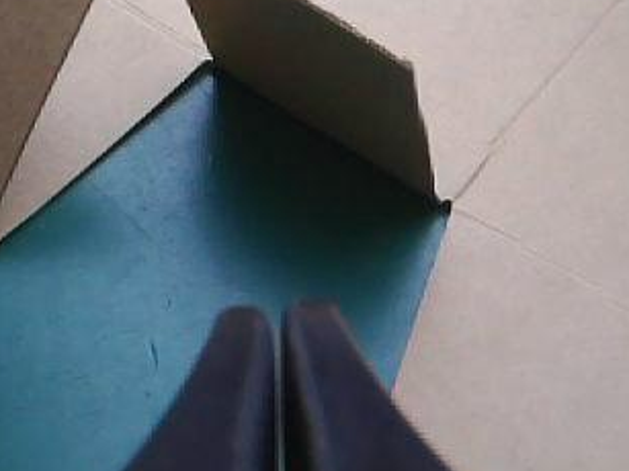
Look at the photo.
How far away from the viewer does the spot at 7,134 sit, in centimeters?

Depth: 30.1 centimeters.

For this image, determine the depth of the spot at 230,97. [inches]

About 13.5 inches from the camera.

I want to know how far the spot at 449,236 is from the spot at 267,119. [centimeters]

Just about 7.3 centimeters.

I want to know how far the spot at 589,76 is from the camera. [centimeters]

Roughly 36.0 centimeters from the viewpoint.

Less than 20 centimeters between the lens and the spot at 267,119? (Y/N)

N.

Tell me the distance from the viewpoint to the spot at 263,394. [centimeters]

It's about 9.6 centimeters away.

